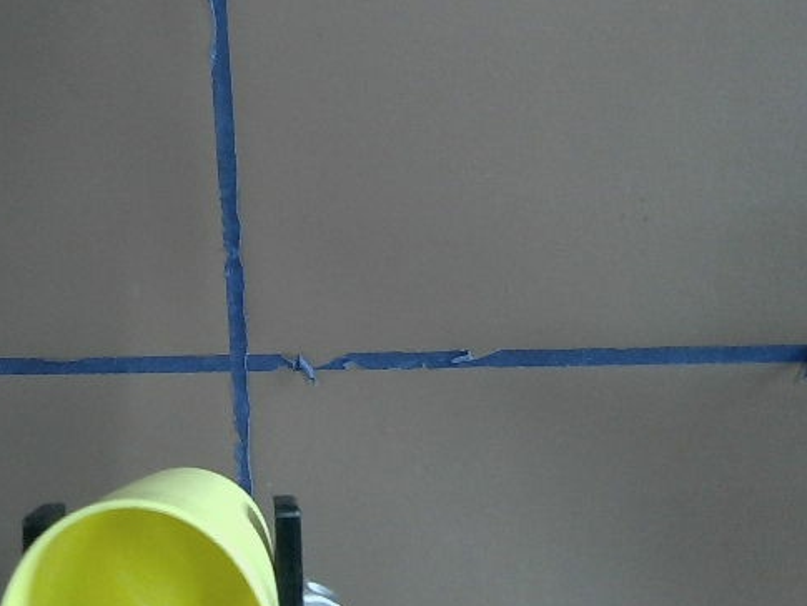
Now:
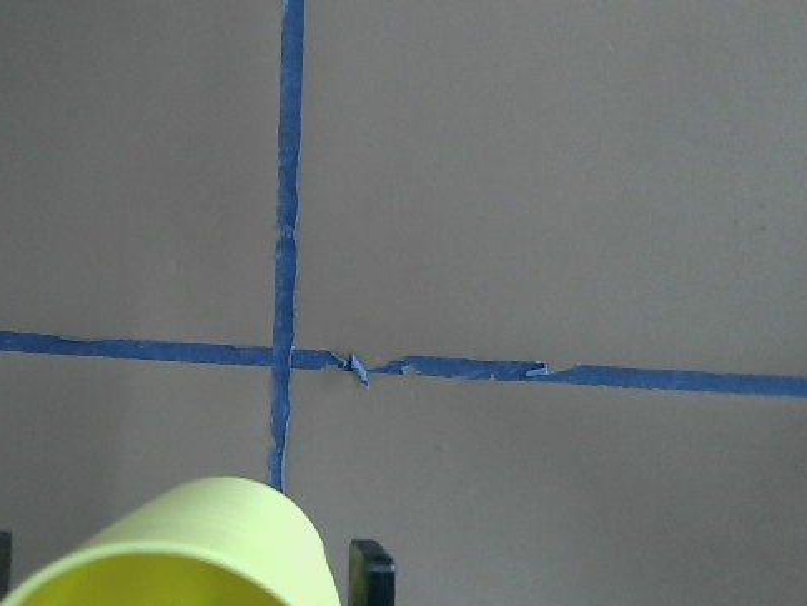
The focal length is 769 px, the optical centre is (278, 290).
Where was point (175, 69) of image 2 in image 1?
[123, 120]
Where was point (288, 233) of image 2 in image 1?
[234, 254]
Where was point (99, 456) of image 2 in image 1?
[87, 462]
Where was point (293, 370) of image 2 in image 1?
[250, 373]
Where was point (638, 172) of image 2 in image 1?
[532, 178]
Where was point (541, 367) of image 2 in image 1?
[465, 354]
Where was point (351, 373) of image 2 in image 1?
[300, 372]
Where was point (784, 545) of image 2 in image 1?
[698, 496]
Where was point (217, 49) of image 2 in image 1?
[158, 100]
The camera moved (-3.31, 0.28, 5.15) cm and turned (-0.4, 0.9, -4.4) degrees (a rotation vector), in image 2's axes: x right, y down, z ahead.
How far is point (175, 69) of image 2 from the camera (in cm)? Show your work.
Same point in image 1: (123, 120)
Lens distortion: small
Corrected for the turn = (123, 120) rotated by (0.4, -0.9, 4.4) degrees = (124, 102)
Shift in x = 124 - 175 = -51 px
Pixels from centre = 124 - 278 = -154 px
Depth = (focal length * move right - pixels from centre * move ahead) / shift = (769 * (-3.31) - (-154) * 5.15) / (-51) = (-2545.39 - (-793.1)) / (-51) = -1752.29 / (-51) = 34.4 cm
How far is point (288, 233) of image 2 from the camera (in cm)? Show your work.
Same point in image 1: (234, 254)
Lens distortion: small
Corrected for the turn = (234, 254) rotated by (0.4, -0.9, 4.4) degrees = (225, 245)
Shift in x = 225 - 288 = -63 px
Pixels from centre = 225 - 278 = -53 px
Depth = (focal length * move right - pixels from centre * move ahead) / shift = (769 * (-3.31) - (-53) * 5.15) / (-63) = (-2545.39 - (-272.95)) / (-63) = -2272.44 / (-63) = 36.1 cm
